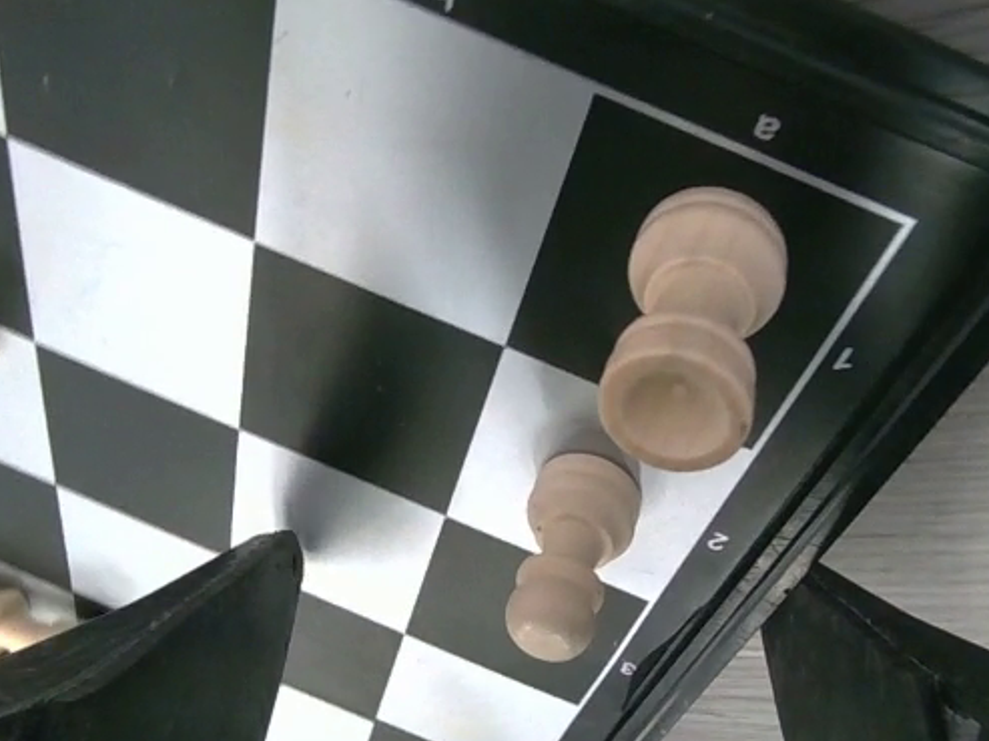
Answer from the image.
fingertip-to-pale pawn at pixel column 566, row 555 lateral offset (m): right by 0.007
